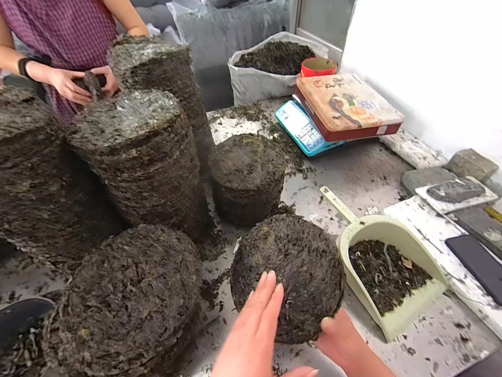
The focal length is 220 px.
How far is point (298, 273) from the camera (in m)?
0.38
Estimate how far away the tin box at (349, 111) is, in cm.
88.0
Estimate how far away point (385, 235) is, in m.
0.52
